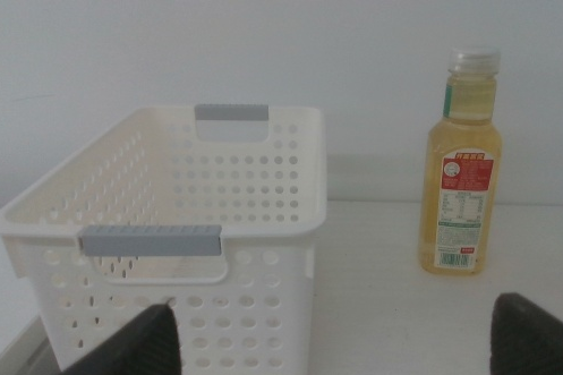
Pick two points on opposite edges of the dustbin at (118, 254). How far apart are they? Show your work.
Real size ≈ 16.4 cm
Opposite edges: (8, 254), (314, 254)
Apparent size = 314 - 8 = 306 px
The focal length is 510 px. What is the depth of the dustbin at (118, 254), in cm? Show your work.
Distance = focal length * real size / apparent size = 510 * 16.4 / 306 = 27.3 cm
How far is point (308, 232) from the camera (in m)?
0.261
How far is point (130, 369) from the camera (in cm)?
9.1
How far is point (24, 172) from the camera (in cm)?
65.6
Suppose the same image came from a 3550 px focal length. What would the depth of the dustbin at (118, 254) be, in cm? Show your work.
Distance = focal length * real size / apparent size = 3550 * 16.4 / 306 = 190.3 cm
